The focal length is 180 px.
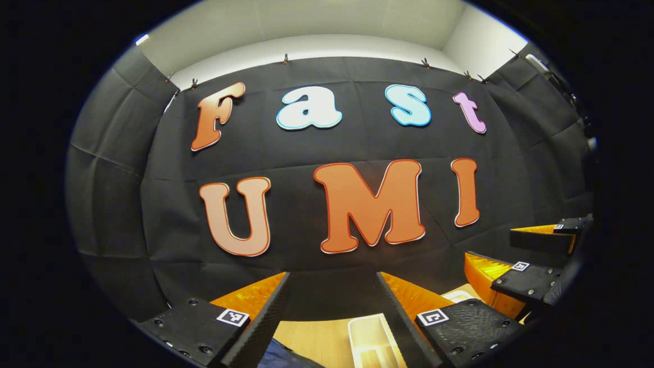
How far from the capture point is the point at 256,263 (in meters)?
0.550

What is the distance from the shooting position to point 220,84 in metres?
0.620

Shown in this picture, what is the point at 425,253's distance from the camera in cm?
54.9

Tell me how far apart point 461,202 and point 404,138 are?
0.354 meters

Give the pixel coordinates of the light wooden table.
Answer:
(316, 338)

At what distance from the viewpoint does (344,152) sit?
0.575 m

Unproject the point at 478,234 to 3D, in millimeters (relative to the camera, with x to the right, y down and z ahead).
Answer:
(650, 238, 536)

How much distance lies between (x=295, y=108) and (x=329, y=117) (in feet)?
0.436

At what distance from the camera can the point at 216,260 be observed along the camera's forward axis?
0.556m

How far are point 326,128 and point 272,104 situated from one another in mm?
243

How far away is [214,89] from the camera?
617 mm

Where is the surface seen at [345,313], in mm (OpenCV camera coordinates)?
(67, 569, 524)

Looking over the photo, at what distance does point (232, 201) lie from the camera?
0.563m

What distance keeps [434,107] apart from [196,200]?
1.074 m

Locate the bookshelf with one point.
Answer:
(373, 349)

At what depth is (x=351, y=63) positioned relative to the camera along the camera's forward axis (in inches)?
24.90
